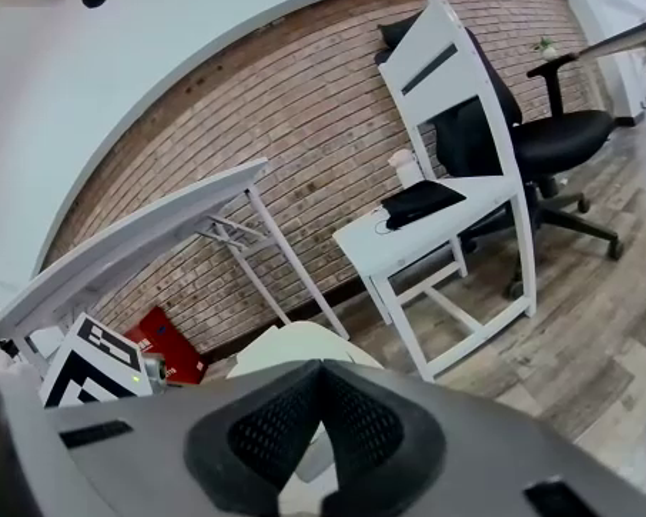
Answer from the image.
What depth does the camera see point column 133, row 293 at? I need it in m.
1.126 m
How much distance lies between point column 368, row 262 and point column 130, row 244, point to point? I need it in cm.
49.9 cm
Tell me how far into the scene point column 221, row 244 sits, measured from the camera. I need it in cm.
104.6 cm
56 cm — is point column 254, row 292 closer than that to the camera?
no
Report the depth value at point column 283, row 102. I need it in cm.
84.8 cm
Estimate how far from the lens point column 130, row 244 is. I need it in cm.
37.9 cm
